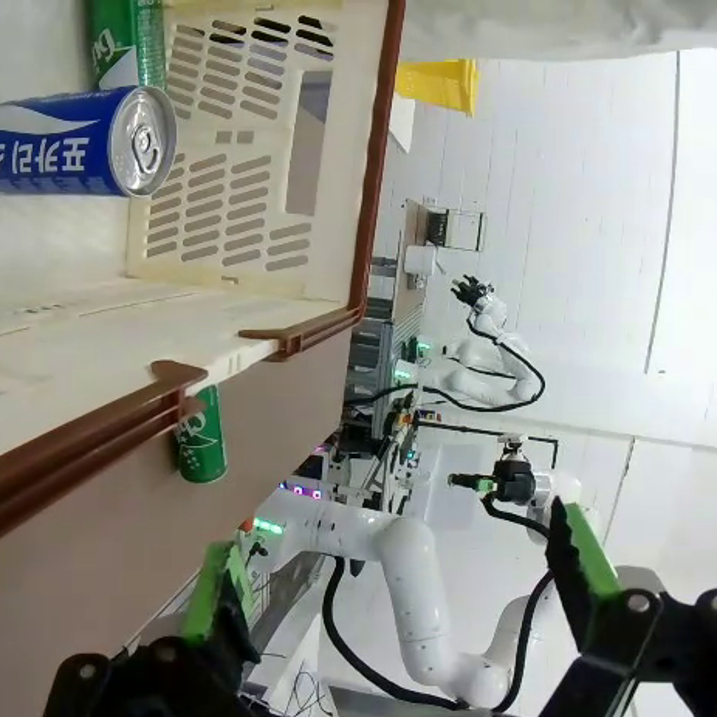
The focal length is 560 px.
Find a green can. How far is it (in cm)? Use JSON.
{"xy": [198, 437], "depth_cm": 53.0}
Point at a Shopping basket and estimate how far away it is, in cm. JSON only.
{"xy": [264, 169], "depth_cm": 38.6}
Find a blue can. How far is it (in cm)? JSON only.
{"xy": [56, 143], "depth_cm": 21.0}
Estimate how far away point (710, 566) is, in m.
4.006
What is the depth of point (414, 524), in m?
1.079
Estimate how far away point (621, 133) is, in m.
3.327
